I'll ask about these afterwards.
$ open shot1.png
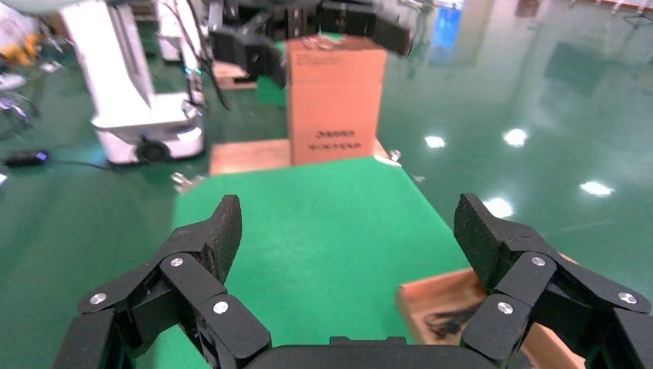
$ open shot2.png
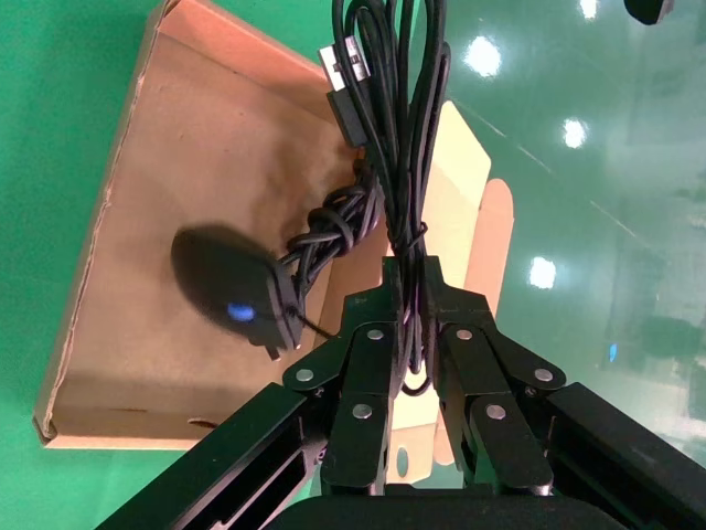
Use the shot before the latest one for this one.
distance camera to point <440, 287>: 59.1 cm
